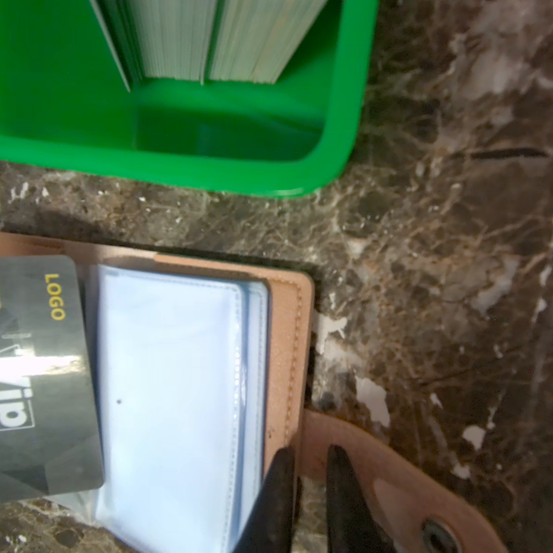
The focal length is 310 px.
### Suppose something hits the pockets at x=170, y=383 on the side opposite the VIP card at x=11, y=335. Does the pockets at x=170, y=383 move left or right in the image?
left

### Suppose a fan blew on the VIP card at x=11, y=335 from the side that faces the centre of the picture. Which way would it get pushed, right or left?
left

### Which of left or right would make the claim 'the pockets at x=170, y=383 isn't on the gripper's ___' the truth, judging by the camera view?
right

